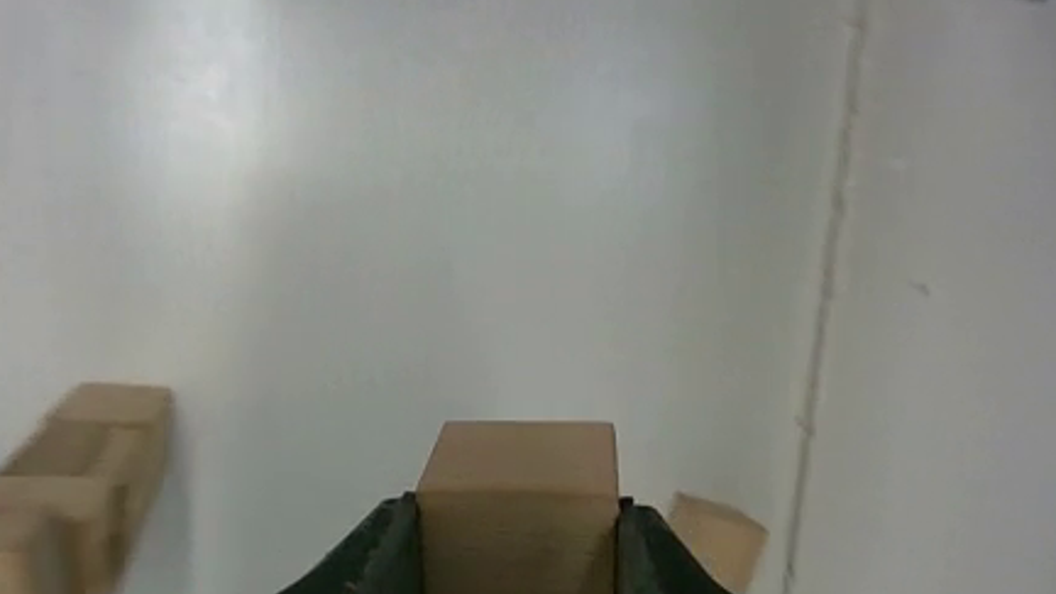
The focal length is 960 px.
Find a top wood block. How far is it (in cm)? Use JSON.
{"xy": [482, 455], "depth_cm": 15.3}
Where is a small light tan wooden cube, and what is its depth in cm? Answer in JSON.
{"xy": [727, 541], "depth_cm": 37.3}
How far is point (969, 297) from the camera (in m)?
0.410
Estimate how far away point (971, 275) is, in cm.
40.8
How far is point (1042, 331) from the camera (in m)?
0.424
